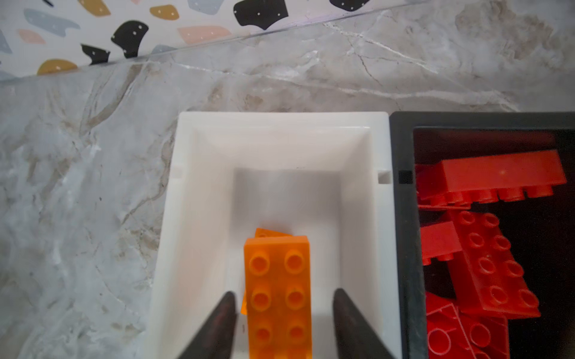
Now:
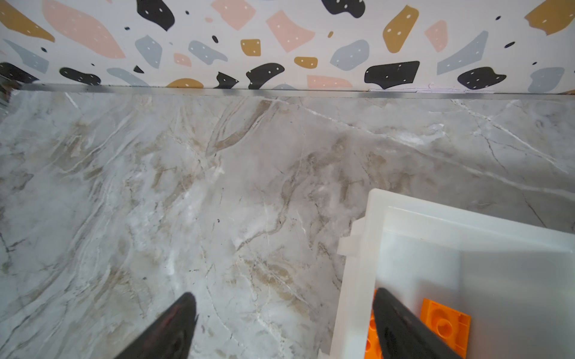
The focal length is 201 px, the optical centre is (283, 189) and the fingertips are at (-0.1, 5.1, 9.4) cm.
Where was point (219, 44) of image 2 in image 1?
[55, 7]
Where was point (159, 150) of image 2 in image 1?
[30, 141]
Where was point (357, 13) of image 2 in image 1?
out of view
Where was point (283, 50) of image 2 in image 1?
[131, 2]
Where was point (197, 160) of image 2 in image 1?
[71, 142]
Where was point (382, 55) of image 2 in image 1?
out of view
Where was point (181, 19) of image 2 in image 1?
out of view
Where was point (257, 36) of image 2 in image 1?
out of view
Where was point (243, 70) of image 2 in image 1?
[105, 36]
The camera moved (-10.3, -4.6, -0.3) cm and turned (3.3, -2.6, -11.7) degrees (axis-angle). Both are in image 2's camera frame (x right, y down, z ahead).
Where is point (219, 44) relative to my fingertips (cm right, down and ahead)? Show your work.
Same point in image 1: (55, 7)
Lens distortion: small
With the camera's turn undone = (55, 7) rotated by (-3.3, 2.6, 11.7) degrees = (122, -3)
Parallax in x = 122 - 219 = -97 px
Pixels from centre = 122 - 283 = -161 px
Depth = (focal length * move right - pixels from centre * move ahead) / parallax = (201 * (-10.3) - (-161) * (-0.3)) / (-97) = (-2070.3 - 48.3) / (-97) = -2118.6 / (-97) = 21.8 cm
Right of the camera: about -7.0 cm
Down from the camera: about -14.8 cm
Offset = (right, down, depth) - fingertips = (-7.0, -14.8, 21.8) - (-0.1, 5.1, 9.4) = (-6.9, -19.9, 12.4) cm
Between the fingers? no
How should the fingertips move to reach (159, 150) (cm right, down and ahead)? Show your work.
Same point in image 1: (30, 141)
Lens distortion: small
With the camera's turn undone = (30, 141) rotated by (-3.3, 2.6, 11.7) degrees = (69, 109)
Parallax in x = 69 - 159 = -90 px
Pixels from centre = 69 - 283 = -214 px
Depth = (focal length * move right - pixels from centre * move ahead) / parallax = (201 * (-10.3) - (-214) * (-0.3)) / (-90) = (-2070.3 - 64.2) / (-90) = -2134.5 / (-90) = 23.7 cm
Right of the camera: about -14.6 cm
Down from the camera: about -4.3 cm
Offset = (right, down, depth) - fingertips = (-14.6, -4.3, 23.7) - (-0.1, 5.1, 9.4) = (-14.5, -9.4, 14.3) cm
Between the fingers? no
